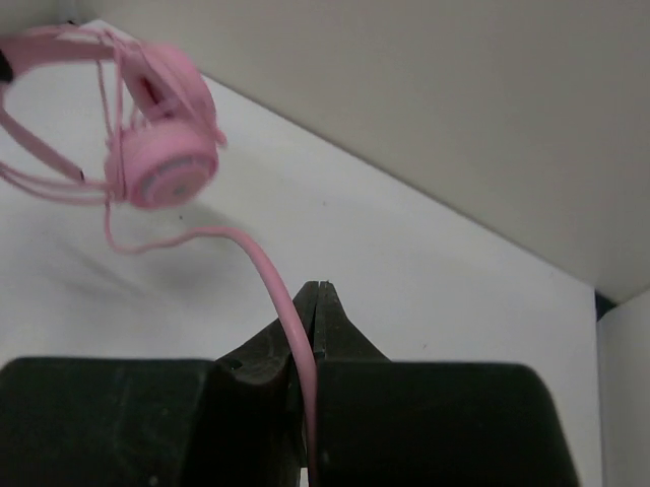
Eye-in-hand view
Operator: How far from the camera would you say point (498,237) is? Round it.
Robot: 74 centimeters
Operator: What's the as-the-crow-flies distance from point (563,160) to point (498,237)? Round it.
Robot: 18 centimeters
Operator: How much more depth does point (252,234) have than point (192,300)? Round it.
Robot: 8 centimeters
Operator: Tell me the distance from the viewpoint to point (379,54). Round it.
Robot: 61 centimeters
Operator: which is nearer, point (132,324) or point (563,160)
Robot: Point (132,324)
